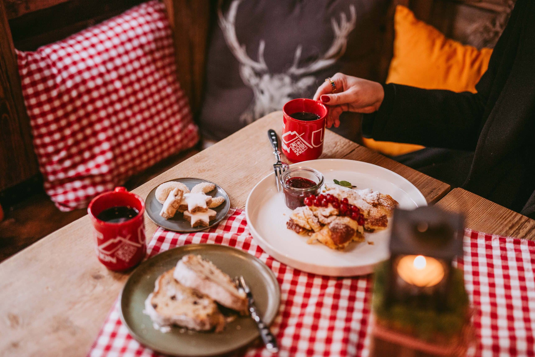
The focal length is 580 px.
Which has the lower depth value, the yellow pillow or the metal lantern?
the metal lantern
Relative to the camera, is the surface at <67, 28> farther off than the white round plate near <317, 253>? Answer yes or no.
yes
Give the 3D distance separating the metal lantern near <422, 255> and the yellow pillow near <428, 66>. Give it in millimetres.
~834 millimetres
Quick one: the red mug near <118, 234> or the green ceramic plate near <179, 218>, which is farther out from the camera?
The green ceramic plate sits farther back.
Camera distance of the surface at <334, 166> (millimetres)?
1020 millimetres.
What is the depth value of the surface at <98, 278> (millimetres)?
The camera is 800 millimetres from the surface at <98, 278>.
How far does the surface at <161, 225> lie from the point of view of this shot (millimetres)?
Estimated at 877 millimetres.
